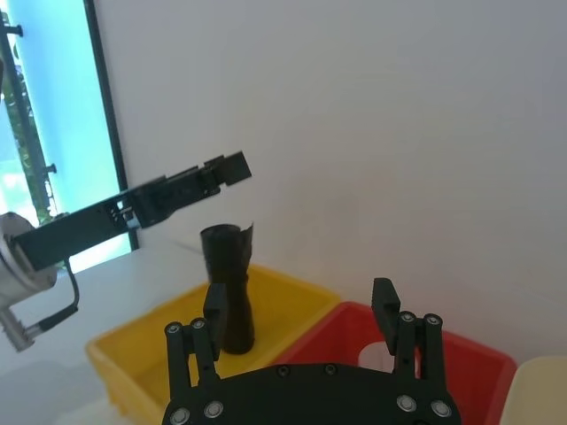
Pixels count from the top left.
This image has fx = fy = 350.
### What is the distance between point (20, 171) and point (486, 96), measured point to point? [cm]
Roughly 229.2 cm.

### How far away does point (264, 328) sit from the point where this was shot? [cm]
48.5 cm or so.

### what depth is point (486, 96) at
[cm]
Maybe 33.4 cm.

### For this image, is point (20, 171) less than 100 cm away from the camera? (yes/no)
no

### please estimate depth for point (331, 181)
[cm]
Roughly 47.4 cm from the viewpoint.

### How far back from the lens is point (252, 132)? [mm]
It's 545 mm away.

